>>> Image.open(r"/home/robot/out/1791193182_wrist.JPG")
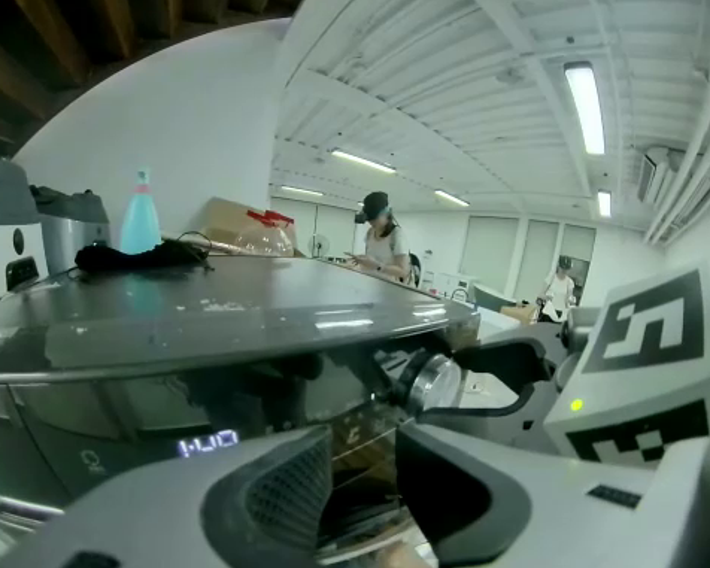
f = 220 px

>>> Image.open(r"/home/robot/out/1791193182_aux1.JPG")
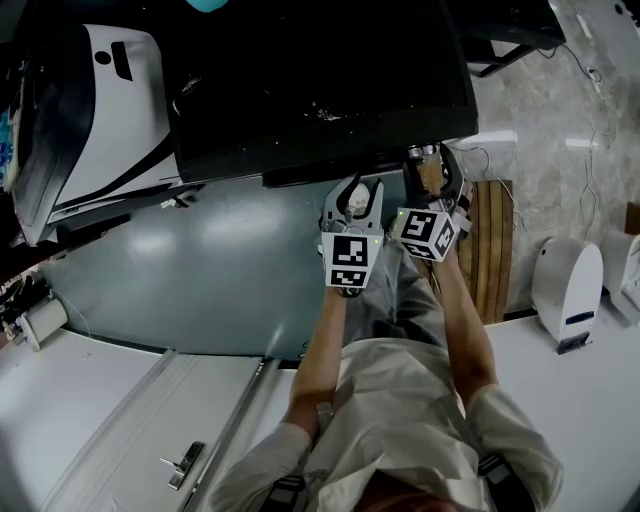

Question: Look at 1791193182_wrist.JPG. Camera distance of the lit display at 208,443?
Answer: approximately 0.09m

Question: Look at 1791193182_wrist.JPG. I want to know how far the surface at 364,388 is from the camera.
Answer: approximately 0.14m

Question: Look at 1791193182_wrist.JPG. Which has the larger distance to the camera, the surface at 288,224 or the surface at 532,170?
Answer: the surface at 532,170

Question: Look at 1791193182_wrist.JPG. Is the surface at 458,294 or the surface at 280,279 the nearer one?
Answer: the surface at 280,279

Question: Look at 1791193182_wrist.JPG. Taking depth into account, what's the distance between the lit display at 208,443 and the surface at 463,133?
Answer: approximately 3.58m

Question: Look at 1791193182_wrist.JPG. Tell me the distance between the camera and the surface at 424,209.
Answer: approximately 5.66m

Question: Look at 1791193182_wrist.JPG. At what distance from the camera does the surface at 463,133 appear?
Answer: approximately 2.59m

